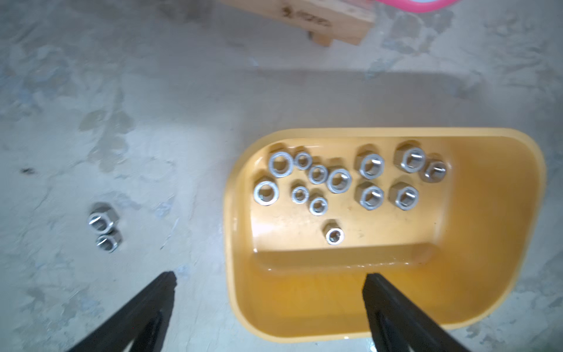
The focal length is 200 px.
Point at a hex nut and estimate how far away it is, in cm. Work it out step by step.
Position in the image: (370, 194)
Edge pixels: (356, 189), (382, 203)
Apparent span = sqrt((382 - 356)^2 + (203 - 189)^2) = 30 px
Real span ≈ 2.9 cm
Distance = focal length * real span / apparent span = 200 * 2.9 / 30 = 19.3 cm
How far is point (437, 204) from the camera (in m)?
0.215
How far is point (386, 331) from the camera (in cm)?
8.0
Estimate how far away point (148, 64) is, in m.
0.168
